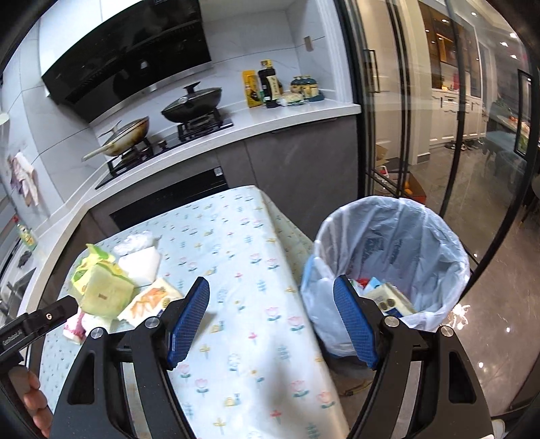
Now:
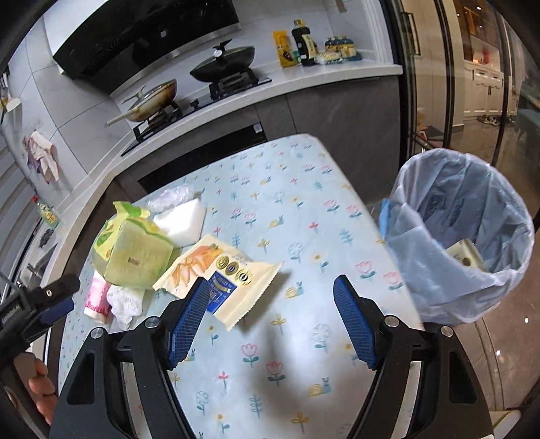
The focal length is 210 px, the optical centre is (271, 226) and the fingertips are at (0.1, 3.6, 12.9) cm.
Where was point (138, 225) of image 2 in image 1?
[106, 268]
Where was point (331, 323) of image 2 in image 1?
[242, 353]
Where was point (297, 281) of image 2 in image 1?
[220, 320]
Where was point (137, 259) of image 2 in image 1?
[105, 295]
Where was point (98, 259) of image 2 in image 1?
[76, 292]
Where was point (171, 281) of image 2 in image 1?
[130, 314]
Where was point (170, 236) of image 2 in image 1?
[131, 277]
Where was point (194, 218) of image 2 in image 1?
[151, 263]
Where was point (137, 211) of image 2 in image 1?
[105, 255]
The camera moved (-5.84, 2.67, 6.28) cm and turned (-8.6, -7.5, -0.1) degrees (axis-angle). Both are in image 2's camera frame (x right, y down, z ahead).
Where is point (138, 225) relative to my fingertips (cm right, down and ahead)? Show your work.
Same point in image 1: (106, 268)
Lens distortion: too large to triangulate
Estimated depth ~ 22.8 cm
Right of the camera ~ -16.9 cm
Down from the camera ~ -0.1 cm
Offset = (right, down, depth) - fingertips = (-16.9, -0.1, 22.8) - (0.1, 3.6, 12.9) = (-17.0, -3.7, 9.9) cm
Is that point where the fingertips would close? no
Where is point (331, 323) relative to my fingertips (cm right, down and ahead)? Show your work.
Same point in image 1: (242, 353)
Lens distortion: too large to triangulate
Estimated depth ~ 16.8 cm
Right of the camera ~ 5.4 cm
Down from the camera ~ 8.6 cm
Offset = (right, down, depth) - fingertips = (5.4, 8.6, 16.8) - (0.1, 3.6, 12.9) = (5.3, 5.0, 3.9) cm
Is that point where the fingertips would close? no
